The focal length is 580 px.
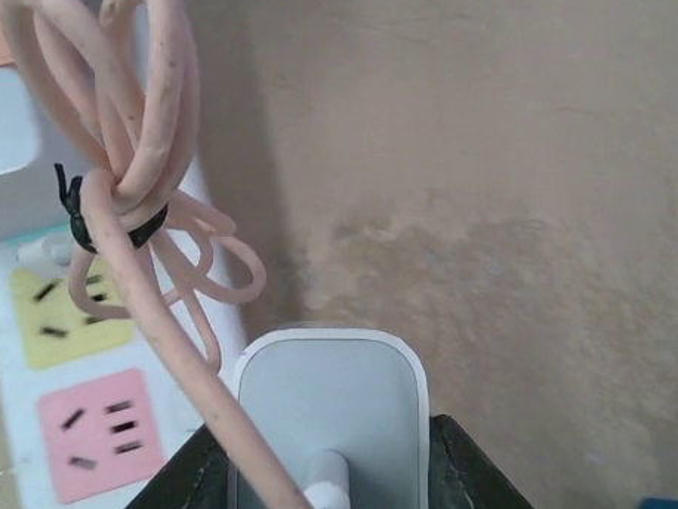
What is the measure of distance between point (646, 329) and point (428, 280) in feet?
0.356

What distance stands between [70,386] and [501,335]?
177mm

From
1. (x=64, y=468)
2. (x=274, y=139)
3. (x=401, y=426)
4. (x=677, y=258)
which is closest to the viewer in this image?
(x=401, y=426)

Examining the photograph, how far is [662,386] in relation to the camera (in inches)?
10.56

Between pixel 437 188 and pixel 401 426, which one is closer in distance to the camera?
pixel 401 426

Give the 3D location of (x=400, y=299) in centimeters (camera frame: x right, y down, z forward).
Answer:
(2.7, 2.0, 25.8)

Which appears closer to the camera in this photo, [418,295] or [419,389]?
[419,389]

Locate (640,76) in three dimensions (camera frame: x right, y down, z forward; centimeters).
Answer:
(17.1, -10.1, 32.9)

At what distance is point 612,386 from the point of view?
0.865 ft

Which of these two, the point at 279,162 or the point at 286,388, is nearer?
the point at 286,388

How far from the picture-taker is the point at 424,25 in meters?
0.312

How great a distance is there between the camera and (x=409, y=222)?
0.891 ft

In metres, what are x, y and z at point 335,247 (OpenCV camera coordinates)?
(-0.002, -0.003, 0.261)

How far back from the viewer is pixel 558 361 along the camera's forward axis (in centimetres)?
26.3

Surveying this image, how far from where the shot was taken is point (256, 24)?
29.3 cm

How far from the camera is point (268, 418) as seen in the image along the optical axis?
0.275ft

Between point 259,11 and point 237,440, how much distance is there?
275 mm

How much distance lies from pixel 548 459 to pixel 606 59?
8.74 inches

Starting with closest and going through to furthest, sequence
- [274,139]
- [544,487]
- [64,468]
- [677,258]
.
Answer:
[64,468], [544,487], [274,139], [677,258]

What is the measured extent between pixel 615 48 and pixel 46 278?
0.319 m

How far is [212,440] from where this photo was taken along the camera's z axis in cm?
8.7

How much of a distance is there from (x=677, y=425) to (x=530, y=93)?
0.177 metres

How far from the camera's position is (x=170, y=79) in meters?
0.073
